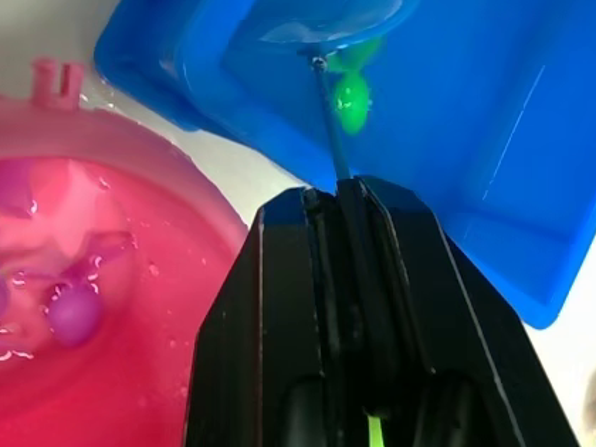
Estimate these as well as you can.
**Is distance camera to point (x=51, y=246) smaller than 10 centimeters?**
no

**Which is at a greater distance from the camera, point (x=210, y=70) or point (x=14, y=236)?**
point (x=14, y=236)

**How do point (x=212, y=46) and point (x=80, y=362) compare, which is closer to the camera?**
point (x=212, y=46)

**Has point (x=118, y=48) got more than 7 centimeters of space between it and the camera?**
yes

